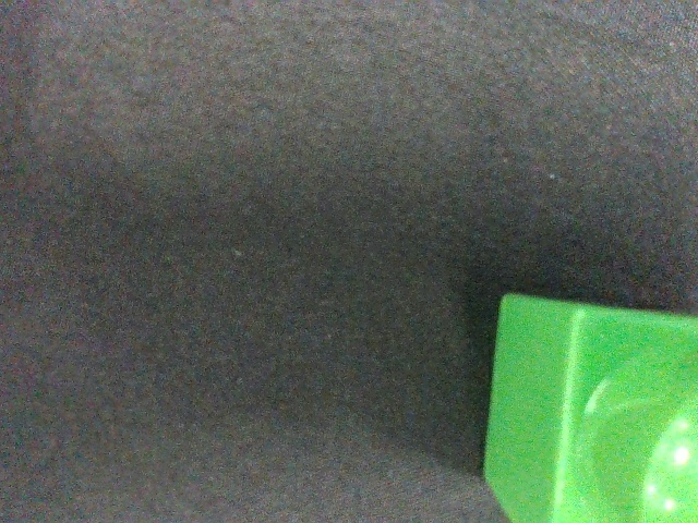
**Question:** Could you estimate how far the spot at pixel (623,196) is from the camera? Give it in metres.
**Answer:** 0.111 m.

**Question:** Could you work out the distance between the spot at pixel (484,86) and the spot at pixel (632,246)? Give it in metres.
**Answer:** 0.036 m.

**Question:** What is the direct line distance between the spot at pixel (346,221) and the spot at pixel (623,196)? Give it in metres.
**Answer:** 0.046 m.

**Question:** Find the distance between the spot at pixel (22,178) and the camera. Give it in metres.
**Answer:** 0.113 m.

